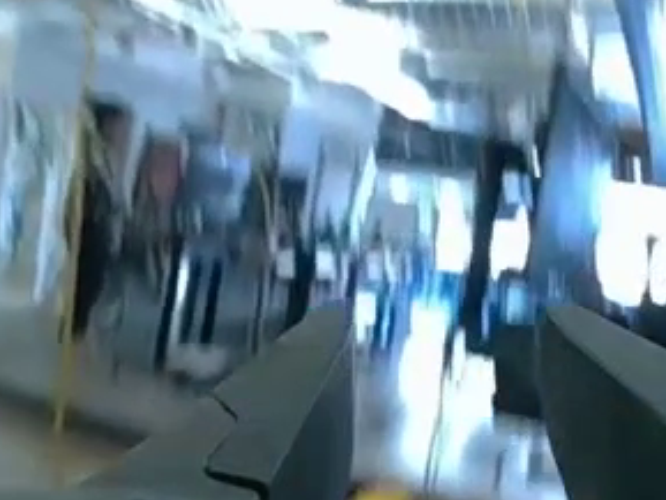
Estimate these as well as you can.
### Measure the straight-line distance from the surface at <33, 339> to the surface at <443, 302>. (Unit: feet)
Around 7.8 feet.

### Camera distance of the surface at <132, 67> in feet?
Roughly 14.3 feet from the viewpoint.

### Given 10 feet, is the surface at <137, 157> nearer the camera than that?
No

